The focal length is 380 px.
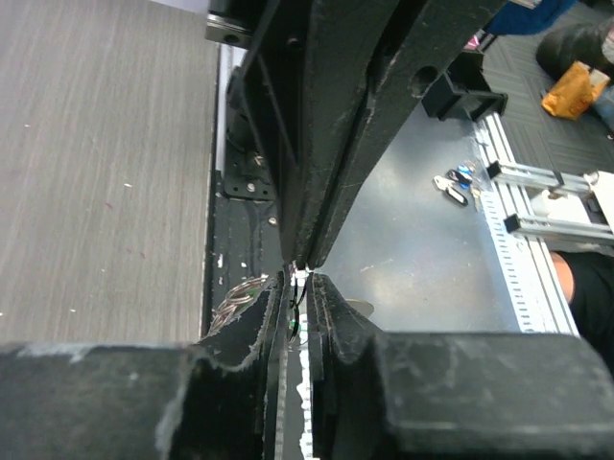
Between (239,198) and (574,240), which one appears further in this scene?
(574,240)

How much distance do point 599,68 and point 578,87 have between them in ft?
0.76

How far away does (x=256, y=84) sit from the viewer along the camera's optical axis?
0.497 feet

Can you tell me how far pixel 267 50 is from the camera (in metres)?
0.13

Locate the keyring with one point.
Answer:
(457,192)

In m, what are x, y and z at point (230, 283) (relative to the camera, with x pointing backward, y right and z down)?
(-0.448, -0.092, 0.061)

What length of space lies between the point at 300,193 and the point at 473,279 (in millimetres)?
529

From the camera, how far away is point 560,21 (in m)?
3.38

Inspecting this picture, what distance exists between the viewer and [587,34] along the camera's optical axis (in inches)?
101.11

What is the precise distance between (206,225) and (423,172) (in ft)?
1.26

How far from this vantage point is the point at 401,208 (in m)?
0.59

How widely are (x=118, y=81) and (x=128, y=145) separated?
10.8 cm

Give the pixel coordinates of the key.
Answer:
(293,326)

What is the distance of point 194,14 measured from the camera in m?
0.63

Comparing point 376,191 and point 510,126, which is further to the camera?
point 510,126

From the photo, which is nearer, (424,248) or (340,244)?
(340,244)

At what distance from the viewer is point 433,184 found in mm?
644

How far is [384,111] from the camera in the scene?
4.54 inches

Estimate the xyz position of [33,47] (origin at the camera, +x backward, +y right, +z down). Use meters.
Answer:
(-0.493, -0.364, -0.245)
